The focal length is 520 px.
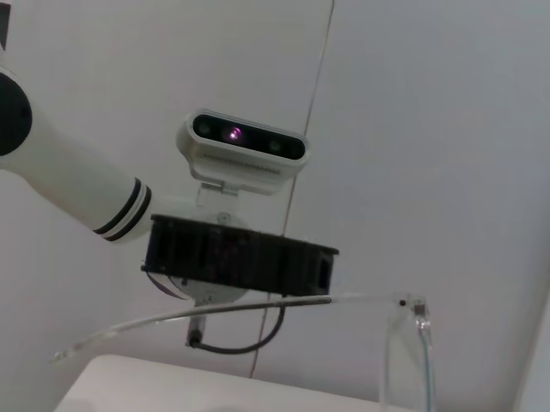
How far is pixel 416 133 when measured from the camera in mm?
706

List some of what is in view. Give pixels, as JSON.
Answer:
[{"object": "glasses", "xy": [403, 302]}]

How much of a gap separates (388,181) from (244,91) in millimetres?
230

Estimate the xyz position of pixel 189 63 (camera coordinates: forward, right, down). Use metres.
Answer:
(0.676, -0.118, -0.187)

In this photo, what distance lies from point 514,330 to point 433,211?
0.211 meters

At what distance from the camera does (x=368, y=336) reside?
0.746 m

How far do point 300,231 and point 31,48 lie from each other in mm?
420

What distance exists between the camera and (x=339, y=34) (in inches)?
26.67

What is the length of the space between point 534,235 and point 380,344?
0.265m

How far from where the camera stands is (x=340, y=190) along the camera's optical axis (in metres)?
0.712

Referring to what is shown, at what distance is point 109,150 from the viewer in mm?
692

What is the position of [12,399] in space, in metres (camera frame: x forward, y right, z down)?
(0.718, -0.367, 0.263)

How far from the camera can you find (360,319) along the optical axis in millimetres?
742

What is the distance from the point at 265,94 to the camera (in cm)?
68.7

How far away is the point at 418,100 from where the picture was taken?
70.0 cm
